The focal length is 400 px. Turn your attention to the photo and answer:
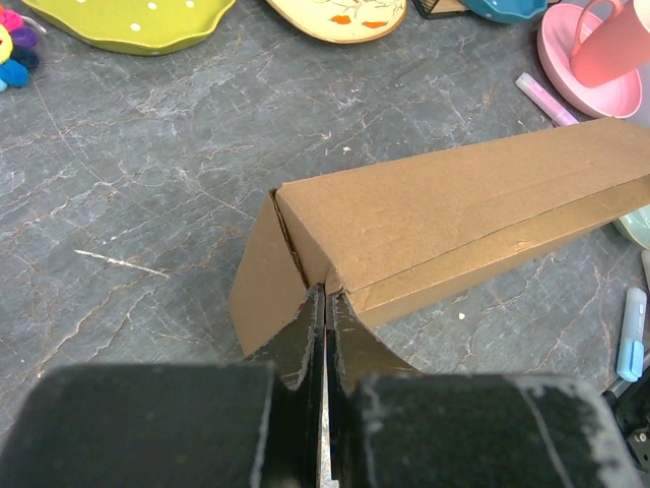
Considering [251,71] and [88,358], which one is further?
[251,71]

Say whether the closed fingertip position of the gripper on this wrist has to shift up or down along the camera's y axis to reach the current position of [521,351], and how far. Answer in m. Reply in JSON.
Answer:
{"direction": "down", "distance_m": 0.091}

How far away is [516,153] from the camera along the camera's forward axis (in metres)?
0.22

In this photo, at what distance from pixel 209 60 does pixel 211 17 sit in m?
0.04

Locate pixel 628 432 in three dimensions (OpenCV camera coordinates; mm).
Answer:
(318, 200, 421)

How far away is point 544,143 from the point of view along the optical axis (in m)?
0.23

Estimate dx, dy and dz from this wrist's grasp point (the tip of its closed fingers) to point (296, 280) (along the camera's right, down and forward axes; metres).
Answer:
(-0.013, -0.004, 0.017)

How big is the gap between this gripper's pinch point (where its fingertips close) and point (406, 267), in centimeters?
3.1

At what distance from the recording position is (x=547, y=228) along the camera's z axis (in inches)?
7.37

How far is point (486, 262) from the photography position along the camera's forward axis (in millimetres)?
165

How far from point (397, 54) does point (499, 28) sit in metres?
0.20

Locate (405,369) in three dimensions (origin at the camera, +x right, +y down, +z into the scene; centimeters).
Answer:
(1.4, 2.4, 7.6)

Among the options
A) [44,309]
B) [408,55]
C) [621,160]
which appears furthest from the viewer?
[408,55]

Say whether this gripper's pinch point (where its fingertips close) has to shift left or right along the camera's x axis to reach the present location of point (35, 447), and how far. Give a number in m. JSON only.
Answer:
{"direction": "left", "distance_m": 0.021}

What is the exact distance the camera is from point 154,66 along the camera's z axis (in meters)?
0.35

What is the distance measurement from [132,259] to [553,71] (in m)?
0.57

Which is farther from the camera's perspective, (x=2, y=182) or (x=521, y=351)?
(x=521, y=351)

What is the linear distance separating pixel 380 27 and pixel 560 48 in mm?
316

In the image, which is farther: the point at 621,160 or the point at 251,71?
the point at 251,71

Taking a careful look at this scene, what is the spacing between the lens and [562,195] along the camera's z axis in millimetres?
197

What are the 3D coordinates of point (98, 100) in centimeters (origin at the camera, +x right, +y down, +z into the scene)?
(-19.3, -12.0, 32.7)

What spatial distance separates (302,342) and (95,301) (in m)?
0.25

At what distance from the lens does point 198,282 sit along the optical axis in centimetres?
31.4

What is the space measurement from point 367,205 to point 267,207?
0.139ft

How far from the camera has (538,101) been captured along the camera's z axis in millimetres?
535

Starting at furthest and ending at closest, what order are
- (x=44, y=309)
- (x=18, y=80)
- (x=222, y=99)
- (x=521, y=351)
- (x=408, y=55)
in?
1. (x=408, y=55)
2. (x=521, y=351)
3. (x=222, y=99)
4. (x=18, y=80)
5. (x=44, y=309)

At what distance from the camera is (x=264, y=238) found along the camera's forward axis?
185 mm
